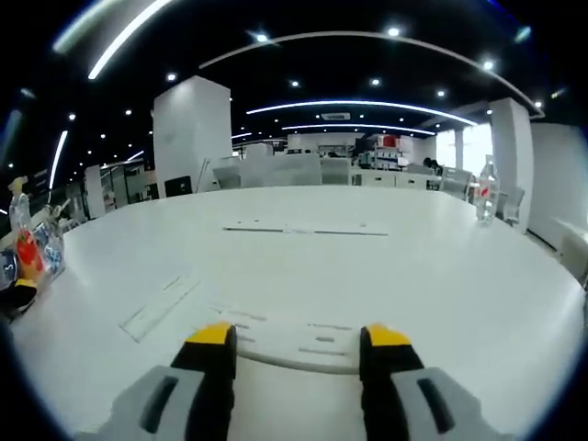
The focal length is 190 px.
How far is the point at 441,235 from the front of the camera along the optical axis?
270 millimetres

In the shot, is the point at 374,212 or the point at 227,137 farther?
the point at 227,137

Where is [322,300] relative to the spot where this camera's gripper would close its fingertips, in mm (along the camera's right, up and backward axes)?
(11, -1, -33)

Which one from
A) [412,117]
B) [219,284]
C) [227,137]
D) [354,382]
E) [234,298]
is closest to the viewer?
[354,382]

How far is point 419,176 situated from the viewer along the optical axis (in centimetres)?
184.0

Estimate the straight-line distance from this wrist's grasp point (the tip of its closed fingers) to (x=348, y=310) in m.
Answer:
0.036

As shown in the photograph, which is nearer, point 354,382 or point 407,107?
point 354,382

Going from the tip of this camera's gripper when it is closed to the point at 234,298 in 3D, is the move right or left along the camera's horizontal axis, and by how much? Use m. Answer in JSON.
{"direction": "left", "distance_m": 0.069}

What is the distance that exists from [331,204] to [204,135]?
8.830ft

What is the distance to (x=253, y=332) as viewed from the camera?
12.9 cm

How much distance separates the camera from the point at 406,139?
15.469 ft

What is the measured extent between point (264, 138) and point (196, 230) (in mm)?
5486

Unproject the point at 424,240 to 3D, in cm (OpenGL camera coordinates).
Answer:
(20.3, -0.7, -26.0)

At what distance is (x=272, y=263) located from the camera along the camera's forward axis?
23.0 centimetres

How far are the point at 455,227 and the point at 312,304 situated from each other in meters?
0.358

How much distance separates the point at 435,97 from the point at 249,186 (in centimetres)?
485.2

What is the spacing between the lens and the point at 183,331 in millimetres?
124

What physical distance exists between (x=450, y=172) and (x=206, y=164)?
10.086 feet

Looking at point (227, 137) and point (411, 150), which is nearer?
point (227, 137)

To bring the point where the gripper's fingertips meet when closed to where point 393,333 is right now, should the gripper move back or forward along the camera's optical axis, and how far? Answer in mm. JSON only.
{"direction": "back", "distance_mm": 43}

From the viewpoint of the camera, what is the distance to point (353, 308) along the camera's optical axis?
5.83 inches

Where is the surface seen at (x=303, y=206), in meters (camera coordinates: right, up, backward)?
(0.019, 0.076, -0.497)

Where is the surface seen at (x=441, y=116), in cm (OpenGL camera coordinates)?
(408.8, 337.1, -349.7)

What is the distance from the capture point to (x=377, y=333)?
0.087 metres

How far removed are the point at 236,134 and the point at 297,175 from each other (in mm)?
5547

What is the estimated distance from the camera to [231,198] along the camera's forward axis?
2.290 feet

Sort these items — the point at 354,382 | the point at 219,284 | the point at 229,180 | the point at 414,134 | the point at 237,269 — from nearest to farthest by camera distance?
the point at 354,382 → the point at 219,284 → the point at 237,269 → the point at 229,180 → the point at 414,134
